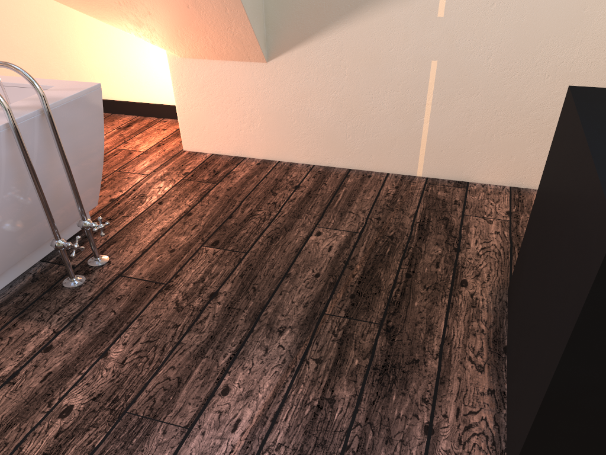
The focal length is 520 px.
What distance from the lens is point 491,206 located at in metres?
2.55

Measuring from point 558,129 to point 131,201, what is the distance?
6.48 ft

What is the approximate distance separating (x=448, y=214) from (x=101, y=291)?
5.17ft

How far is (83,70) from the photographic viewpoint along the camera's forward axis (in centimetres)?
377

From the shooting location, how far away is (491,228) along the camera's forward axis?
2370 mm

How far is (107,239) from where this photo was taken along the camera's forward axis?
7.70ft

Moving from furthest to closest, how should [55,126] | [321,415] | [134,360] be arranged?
[55,126] > [134,360] > [321,415]

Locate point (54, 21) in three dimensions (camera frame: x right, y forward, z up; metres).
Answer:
(-1.71, 3.61, 1.56)

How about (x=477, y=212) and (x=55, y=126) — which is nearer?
(x=55, y=126)

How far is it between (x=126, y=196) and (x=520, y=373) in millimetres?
2067

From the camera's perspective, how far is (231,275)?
2099 millimetres

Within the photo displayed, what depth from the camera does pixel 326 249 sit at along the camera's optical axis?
7.37 ft

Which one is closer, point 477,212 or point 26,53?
point 477,212

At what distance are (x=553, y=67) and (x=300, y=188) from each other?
1.30m

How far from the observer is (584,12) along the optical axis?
7.22ft

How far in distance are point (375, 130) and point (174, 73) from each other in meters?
1.18

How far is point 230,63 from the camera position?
281 cm

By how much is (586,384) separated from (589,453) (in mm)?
236

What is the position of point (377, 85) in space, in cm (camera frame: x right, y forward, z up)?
(37, 264, 82)

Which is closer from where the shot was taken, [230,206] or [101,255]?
[101,255]

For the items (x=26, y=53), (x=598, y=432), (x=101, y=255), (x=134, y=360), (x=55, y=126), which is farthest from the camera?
(x=26, y=53)

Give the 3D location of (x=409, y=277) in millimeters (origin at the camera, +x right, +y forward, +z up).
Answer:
(421, 2065, -114)

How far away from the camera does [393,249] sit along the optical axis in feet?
7.33
